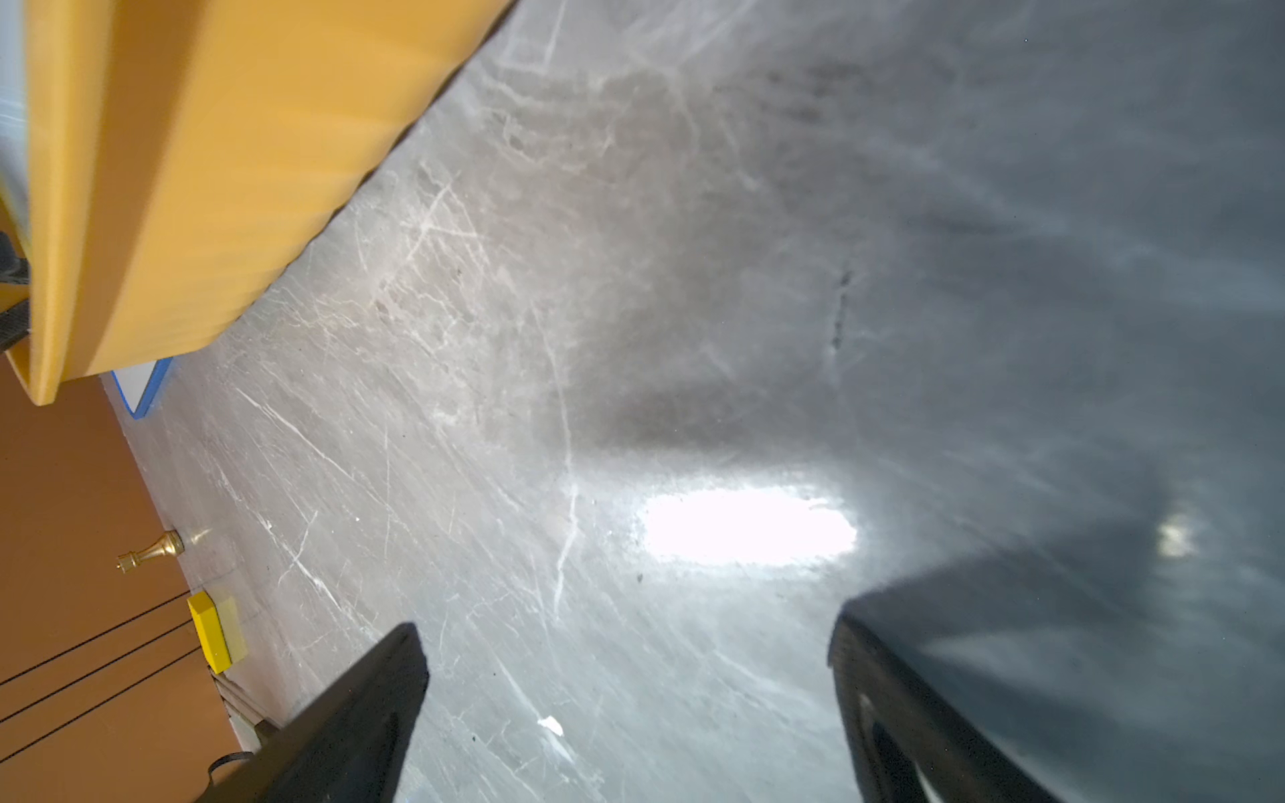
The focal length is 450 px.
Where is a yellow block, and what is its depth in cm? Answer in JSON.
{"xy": [198, 603], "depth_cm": 48.9}
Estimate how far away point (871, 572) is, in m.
0.090
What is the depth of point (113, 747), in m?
0.553
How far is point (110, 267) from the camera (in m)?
0.118
